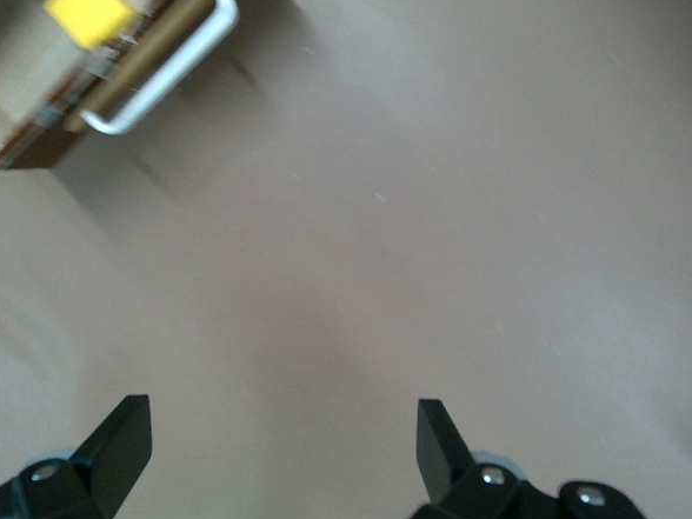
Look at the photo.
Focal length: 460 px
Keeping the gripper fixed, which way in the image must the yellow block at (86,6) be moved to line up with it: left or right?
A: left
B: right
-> B: right
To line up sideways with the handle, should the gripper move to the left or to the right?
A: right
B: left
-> B: left
